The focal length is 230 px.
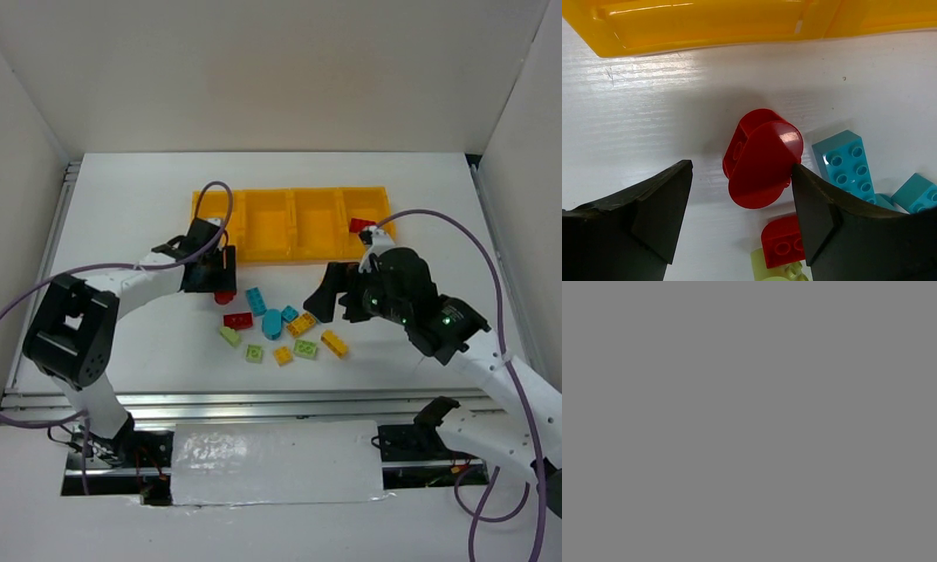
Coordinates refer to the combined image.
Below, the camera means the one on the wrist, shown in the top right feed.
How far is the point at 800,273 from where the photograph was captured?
0.198m

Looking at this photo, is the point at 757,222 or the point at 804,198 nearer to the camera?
the point at 804,198

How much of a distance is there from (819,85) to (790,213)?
109mm

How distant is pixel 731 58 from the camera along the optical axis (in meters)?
0.152

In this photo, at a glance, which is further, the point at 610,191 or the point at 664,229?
the point at 610,191

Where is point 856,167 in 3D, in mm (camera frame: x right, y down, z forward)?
(78, 18, 168)

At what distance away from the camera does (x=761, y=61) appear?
0.155 metres

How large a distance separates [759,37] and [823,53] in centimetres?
5.8

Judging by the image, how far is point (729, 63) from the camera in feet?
0.500

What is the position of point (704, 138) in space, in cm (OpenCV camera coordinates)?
(-3.2, -0.3, 16.7)

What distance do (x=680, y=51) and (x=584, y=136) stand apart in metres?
0.088

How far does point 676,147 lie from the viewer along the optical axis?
16.7cm

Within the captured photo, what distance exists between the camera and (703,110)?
0.160 metres

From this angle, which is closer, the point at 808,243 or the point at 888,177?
the point at 808,243

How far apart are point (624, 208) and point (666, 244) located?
45 mm

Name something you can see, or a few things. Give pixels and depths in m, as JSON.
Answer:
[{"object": "red rounded brick", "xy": [761, 154], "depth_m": 0.136}, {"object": "small red brick", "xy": [784, 241], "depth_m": 0.181}, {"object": "cyan brick", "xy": [844, 164], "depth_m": 0.168}]

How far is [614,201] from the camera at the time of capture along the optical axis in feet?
0.263

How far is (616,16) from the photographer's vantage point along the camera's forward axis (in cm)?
9.8
